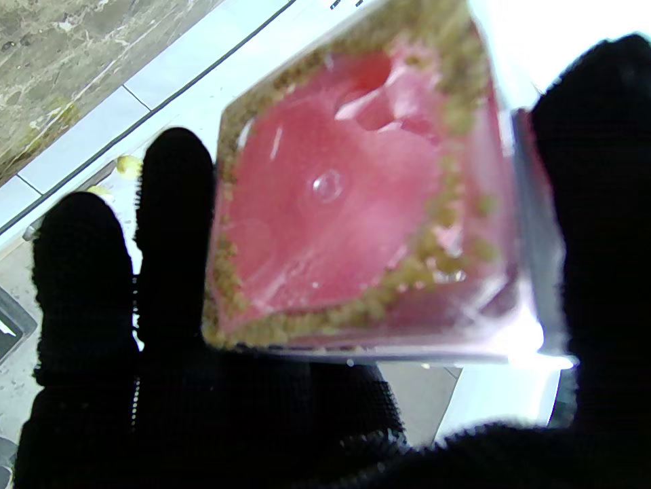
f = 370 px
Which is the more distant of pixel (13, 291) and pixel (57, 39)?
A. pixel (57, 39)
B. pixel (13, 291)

B.

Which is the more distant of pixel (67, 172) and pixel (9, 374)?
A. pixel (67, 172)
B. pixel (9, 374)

A.

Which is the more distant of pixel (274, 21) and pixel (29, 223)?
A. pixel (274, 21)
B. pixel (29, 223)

A.

